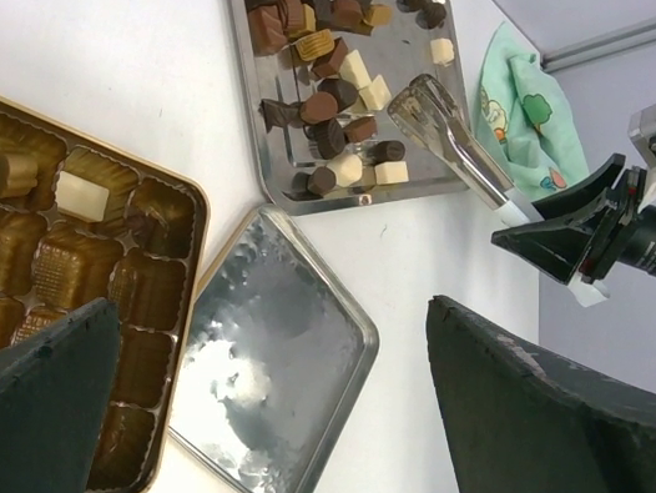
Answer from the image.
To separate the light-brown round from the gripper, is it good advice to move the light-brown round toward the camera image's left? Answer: yes
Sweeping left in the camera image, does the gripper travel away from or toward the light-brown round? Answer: toward
